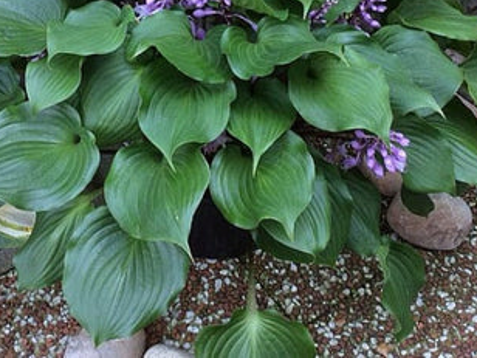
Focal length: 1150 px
the smooth stone at pixel (434, 223) z distance from camera - 1.9 meters
distance from the smooth stone at pixel (434, 223) to the green hosta leaf at pixel (33, 157) - 0.7 meters
which farther the green hosta leaf at pixel (33, 157) or the spot at (457, 242) - the spot at (457, 242)
the spot at (98, 101) depth from viewpoint - 1.5 meters
